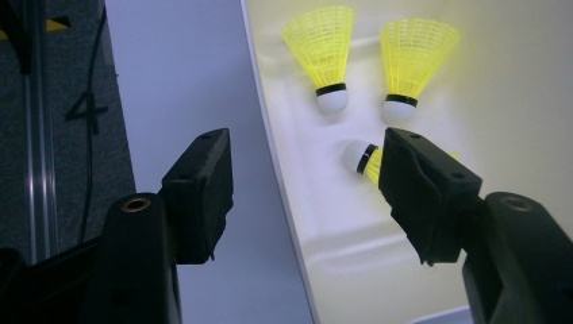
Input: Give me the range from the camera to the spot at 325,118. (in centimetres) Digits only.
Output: 26.7
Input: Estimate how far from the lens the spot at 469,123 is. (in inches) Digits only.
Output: 9.8
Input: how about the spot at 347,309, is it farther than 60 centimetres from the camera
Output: No
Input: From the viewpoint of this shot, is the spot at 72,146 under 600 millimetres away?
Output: No
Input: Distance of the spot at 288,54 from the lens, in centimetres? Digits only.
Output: 27.7
